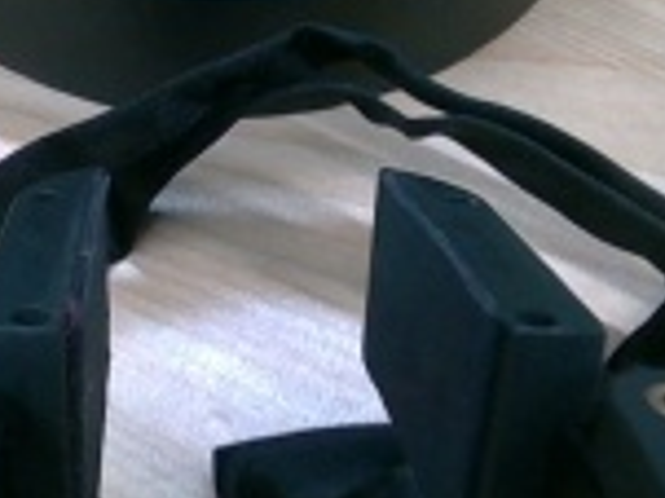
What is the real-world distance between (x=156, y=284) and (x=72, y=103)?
0.04 m

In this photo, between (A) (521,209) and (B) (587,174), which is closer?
(B) (587,174)

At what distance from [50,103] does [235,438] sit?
73mm

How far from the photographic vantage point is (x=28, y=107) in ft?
0.56

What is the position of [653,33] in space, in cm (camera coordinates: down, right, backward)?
(-4.1, 5.9, -19.1)

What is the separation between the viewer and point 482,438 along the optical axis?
79mm

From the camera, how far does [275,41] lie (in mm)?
148

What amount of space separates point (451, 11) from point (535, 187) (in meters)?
0.04

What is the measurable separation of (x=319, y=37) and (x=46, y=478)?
93 mm

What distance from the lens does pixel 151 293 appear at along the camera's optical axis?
0.497ft

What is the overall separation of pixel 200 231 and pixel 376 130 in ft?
0.12

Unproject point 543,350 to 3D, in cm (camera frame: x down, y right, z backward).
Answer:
(0.7, 1.5, -7.6)

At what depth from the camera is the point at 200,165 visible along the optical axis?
166mm

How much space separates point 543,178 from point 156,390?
6.5 centimetres

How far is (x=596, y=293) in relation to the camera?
153mm

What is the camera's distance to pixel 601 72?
0.18m

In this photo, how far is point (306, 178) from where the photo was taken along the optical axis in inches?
6.54

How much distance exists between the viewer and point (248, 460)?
0.14 metres

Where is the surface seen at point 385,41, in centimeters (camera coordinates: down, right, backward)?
(-3.5, 0.8, -16.3)
